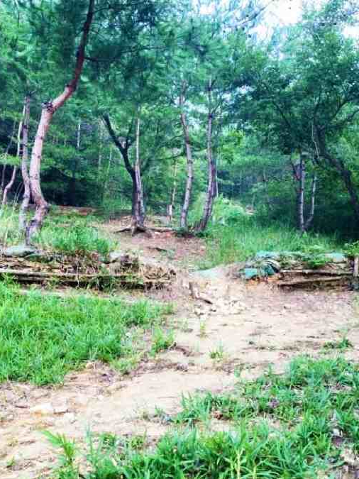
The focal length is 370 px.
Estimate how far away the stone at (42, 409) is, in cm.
238.3
